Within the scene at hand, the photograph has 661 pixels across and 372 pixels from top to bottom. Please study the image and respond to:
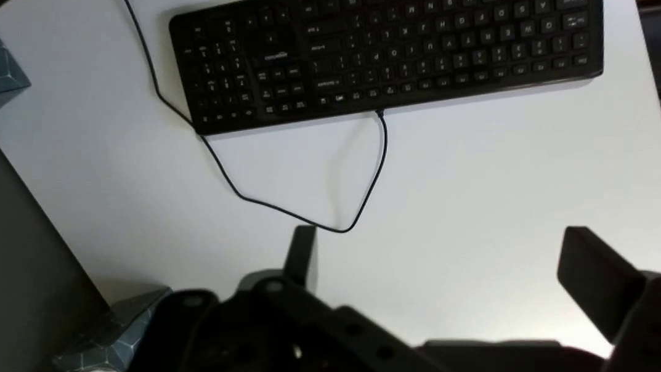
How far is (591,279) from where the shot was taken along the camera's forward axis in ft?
0.446

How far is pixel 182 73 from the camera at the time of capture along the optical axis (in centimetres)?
54.1

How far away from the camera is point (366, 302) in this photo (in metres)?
0.619

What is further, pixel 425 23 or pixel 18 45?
pixel 18 45

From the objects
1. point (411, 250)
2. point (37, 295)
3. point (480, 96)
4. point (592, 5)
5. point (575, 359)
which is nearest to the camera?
point (575, 359)

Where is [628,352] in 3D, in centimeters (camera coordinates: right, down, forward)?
(5.6, 3.1, 8.1)

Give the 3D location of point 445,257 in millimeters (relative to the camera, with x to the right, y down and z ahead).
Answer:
(146, 91, 566)

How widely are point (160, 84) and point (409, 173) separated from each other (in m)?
0.327

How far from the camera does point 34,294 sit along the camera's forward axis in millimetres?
640

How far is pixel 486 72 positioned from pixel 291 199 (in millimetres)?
280

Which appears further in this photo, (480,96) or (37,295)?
(37,295)

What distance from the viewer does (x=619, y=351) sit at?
3.24 inches

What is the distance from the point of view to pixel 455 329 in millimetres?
602

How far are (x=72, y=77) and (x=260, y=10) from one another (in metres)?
0.278

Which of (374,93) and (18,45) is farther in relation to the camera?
(18,45)

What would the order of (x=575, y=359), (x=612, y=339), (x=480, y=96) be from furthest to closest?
1. (x=480, y=96)
2. (x=612, y=339)
3. (x=575, y=359)

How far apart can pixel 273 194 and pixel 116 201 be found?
239 mm

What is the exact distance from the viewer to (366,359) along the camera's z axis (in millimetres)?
82

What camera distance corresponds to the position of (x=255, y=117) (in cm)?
53.6

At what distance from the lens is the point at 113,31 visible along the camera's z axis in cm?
56.1

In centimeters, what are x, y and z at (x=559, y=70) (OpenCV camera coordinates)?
(22.6, -11.4, 43.9)

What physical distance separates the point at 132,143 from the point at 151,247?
0.158m

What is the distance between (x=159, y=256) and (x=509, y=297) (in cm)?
49.4
